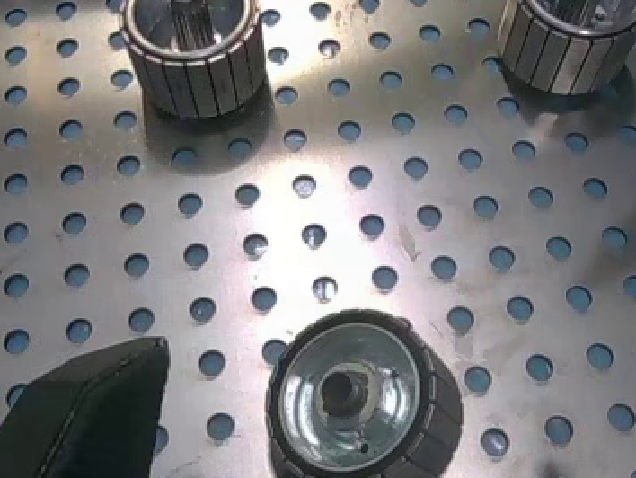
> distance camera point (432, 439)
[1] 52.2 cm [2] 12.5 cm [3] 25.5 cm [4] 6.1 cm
2
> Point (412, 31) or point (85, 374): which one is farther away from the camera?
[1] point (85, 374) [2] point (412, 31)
2
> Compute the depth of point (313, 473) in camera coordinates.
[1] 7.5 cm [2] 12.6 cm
2
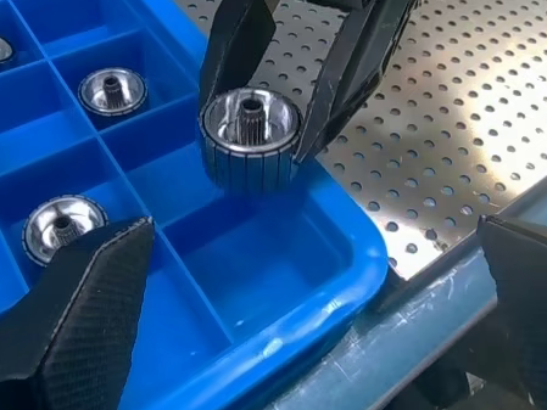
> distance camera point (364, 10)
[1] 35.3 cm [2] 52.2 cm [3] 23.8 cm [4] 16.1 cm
4
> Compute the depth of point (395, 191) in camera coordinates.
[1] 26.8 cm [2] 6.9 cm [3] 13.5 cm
1
